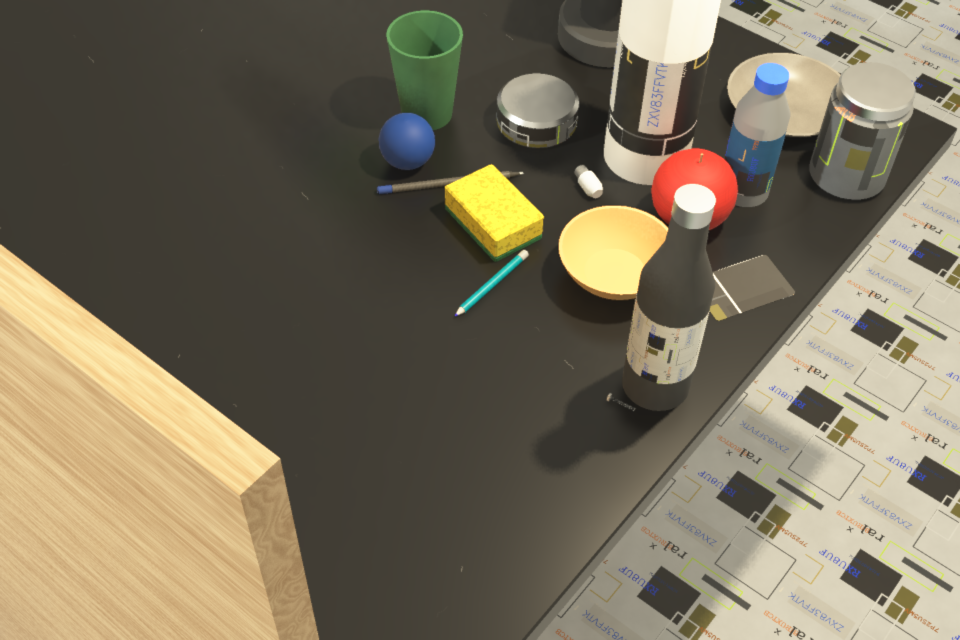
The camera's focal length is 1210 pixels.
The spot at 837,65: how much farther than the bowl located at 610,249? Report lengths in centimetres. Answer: 145.1cm
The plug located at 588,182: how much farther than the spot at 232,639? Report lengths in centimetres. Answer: 62.4cm
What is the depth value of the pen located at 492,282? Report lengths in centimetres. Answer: 113.4cm
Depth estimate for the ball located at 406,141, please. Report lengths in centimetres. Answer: 119.5cm
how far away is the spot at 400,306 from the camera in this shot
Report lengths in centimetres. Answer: 112.4cm
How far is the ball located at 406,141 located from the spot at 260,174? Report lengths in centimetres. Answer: 15.7cm
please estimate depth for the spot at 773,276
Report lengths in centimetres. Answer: 115.2cm
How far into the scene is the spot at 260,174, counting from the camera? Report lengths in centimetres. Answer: 123.1cm
